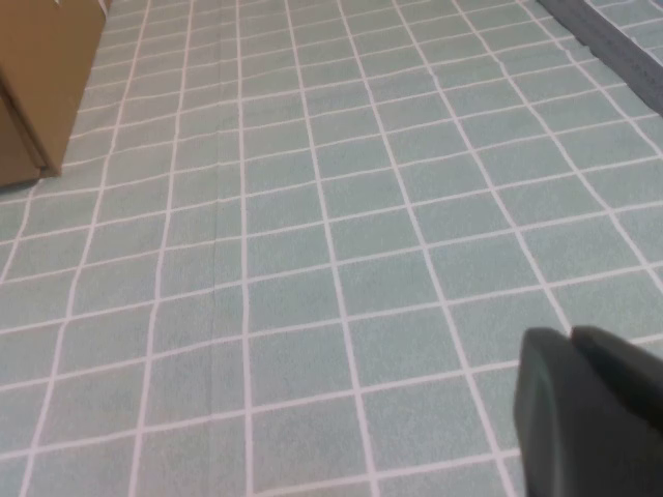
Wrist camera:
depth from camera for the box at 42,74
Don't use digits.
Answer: forty-five centimetres
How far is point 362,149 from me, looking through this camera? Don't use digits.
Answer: forty-one centimetres
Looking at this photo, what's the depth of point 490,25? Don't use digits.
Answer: fifty-two centimetres
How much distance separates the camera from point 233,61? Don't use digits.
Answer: fifty-five centimetres
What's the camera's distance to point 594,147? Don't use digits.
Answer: thirty-eight centimetres
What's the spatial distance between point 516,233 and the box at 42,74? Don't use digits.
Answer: thirty-five centimetres
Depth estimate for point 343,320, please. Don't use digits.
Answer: thirty centimetres
